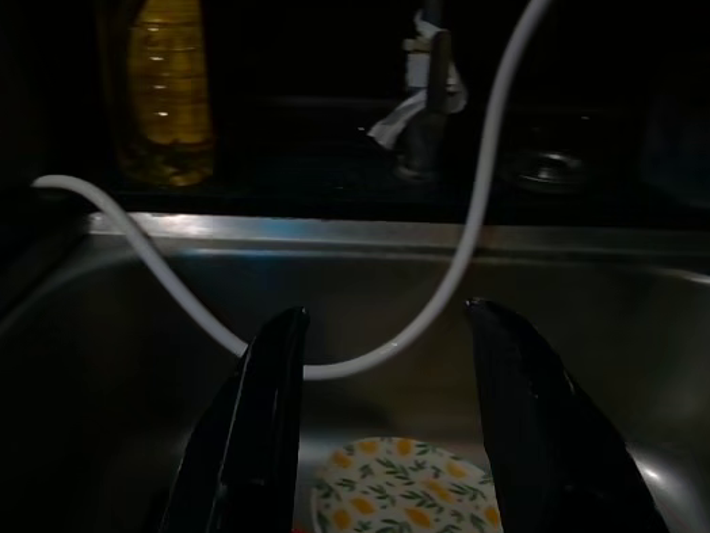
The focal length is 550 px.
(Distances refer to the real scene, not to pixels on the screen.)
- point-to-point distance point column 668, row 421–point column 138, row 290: 40.9 cm
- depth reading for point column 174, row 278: 39.5 cm
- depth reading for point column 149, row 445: 44.0 cm
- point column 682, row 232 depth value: 41.4 cm
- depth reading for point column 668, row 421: 42.9 cm
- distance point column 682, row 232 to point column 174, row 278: 37.6 cm
